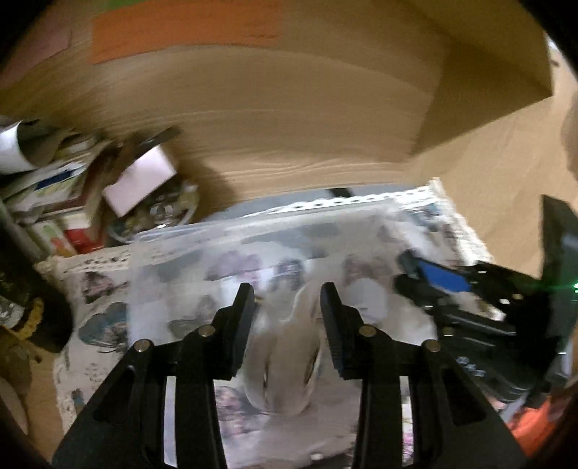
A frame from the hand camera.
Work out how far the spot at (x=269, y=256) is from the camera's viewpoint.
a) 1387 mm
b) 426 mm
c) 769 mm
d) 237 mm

d

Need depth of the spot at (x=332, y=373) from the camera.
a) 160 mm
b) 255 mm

a

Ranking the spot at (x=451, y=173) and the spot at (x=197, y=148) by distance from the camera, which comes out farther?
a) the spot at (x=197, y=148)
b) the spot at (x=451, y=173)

b

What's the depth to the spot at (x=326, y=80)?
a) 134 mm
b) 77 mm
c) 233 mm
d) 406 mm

c

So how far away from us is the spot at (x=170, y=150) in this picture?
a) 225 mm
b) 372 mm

a

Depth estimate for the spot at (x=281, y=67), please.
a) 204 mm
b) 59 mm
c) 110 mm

a

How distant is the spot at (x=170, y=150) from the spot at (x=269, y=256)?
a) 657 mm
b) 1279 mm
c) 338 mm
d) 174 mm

d

